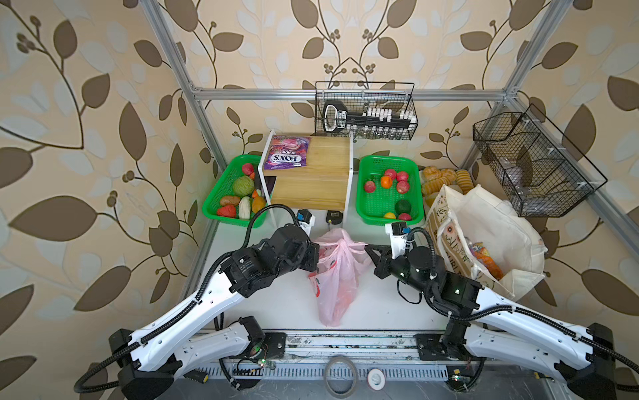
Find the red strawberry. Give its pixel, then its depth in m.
(225, 210), 0.999 m
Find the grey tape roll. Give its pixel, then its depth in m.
(341, 375), 0.709 m
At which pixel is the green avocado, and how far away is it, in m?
(401, 206), 1.028 m
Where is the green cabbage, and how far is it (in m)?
(243, 185), 1.058 m
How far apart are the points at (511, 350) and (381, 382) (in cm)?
33.9
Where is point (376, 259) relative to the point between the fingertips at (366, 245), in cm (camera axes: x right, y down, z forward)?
2.4, 3.2, -3.0
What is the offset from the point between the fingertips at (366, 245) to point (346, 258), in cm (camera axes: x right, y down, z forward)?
-5.9, 3.0, -2.5
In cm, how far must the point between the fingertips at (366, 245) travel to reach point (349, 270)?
8.4
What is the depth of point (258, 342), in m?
0.65
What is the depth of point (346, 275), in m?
0.70
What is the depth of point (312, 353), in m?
0.74
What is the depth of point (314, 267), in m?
0.60
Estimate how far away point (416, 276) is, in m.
0.53
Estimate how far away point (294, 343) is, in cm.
76.3
